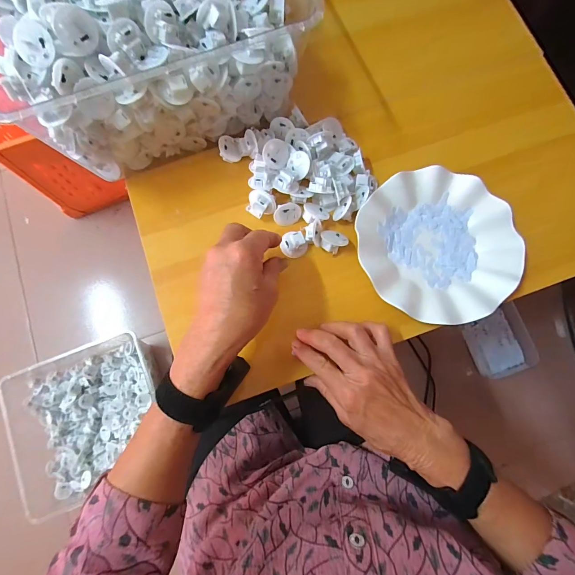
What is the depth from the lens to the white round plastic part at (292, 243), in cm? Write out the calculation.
Edges: (279, 245), (308, 245)
Physical size parallel to the image plane ≈ 3.4 cm
Apparent size = 308 - 279 = 29 px
Focal length ≈ 330 px
Distance from the camera = focal length × physical size / apparent size = 330 × 3.4 / 29 = 38.7 cm
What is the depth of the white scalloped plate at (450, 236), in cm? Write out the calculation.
Edges: (358, 245), (525, 245)
Physical size parallel to the image plane ≈ 19.6 cm
Apparent size = 525 - 358 = 167 px
Distance from the camera = focal length × physical size / apparent size = 330 × 19.6 / 167 = 38.7 cm
